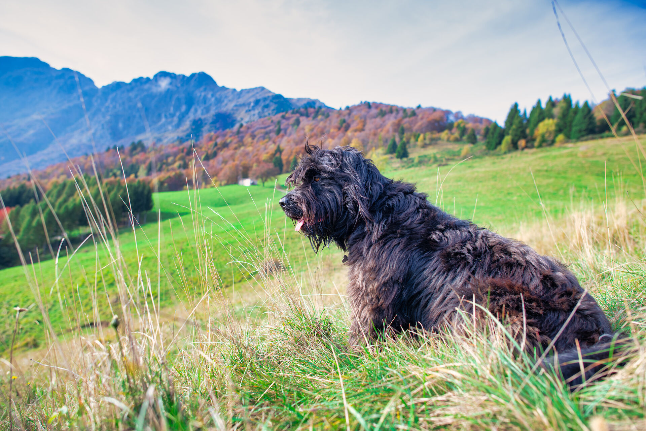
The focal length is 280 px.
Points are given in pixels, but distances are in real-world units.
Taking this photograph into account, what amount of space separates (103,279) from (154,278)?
12012 mm

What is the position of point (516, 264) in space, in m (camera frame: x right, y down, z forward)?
(1.50, 0.38, 2.16)

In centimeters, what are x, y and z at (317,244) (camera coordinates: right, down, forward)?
(-6, 35, 330)

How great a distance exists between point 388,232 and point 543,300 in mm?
1261

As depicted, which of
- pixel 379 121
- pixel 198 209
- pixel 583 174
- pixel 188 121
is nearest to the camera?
pixel 198 209

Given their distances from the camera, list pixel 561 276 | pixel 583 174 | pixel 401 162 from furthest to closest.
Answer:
pixel 401 162, pixel 583 174, pixel 561 276

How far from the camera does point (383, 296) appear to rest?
2.53 meters

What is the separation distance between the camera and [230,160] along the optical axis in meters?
24.7

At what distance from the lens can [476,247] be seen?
2.35m

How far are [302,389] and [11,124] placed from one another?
96111mm

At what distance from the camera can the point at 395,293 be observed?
8.29 ft

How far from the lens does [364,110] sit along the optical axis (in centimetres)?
5088

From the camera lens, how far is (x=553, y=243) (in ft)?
20.2

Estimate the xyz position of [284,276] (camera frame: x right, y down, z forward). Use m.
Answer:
(-0.49, 0.77, 3.51)

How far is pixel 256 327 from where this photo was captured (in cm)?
347

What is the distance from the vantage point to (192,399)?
6.35 feet

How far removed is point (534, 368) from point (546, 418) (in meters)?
0.23

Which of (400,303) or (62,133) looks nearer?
(400,303)

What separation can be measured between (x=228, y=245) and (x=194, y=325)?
1.39m

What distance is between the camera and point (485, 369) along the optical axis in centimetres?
149

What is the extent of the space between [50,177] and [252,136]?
1010 inches

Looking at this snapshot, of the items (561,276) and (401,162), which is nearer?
(561,276)
